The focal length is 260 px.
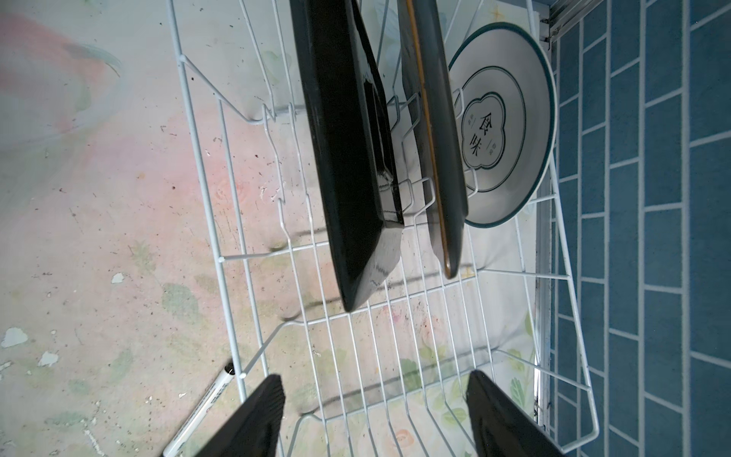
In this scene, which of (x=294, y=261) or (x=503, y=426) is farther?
(x=294, y=261)

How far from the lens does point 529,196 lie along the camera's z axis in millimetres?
221

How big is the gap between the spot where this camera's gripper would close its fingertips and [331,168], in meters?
0.086

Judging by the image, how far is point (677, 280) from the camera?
297mm

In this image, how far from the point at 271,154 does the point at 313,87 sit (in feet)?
0.741

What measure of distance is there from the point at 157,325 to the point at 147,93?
0.797 ft

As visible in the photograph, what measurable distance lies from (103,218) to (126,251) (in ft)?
0.131

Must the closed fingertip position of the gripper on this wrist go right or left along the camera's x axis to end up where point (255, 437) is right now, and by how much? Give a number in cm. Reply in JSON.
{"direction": "left", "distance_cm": 3.2}

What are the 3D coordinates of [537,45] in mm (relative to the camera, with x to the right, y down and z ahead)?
(123, -136, 193)

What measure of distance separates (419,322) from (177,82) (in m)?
0.402

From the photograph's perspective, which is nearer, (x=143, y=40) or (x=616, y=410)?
(x=143, y=40)

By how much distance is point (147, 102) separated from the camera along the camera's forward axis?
0.946 ft

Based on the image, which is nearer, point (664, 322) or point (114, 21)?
point (114, 21)

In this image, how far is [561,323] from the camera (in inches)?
17.07

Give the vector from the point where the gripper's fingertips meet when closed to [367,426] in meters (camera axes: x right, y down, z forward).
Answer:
(-0.005, 0.175, 0.238)

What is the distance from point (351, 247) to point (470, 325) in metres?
0.308

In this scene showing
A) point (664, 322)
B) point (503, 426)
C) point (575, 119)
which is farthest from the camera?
point (575, 119)

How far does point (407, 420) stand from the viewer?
13.53 inches

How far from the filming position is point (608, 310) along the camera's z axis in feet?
1.199

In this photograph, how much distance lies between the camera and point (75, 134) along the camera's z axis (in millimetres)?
273

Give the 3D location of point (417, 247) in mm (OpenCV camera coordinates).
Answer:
(63, 11, 350)

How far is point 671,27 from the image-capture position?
0.316 m

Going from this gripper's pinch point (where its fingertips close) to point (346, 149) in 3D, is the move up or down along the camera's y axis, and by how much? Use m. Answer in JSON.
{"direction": "up", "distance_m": 0.092}

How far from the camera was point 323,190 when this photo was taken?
4.68 inches

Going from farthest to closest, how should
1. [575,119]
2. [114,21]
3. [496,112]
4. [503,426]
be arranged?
[575,119] > [114,21] > [496,112] > [503,426]

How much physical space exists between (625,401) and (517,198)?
0.325 metres

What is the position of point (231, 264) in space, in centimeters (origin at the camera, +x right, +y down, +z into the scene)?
(-16.6, 2.8, 30.4)
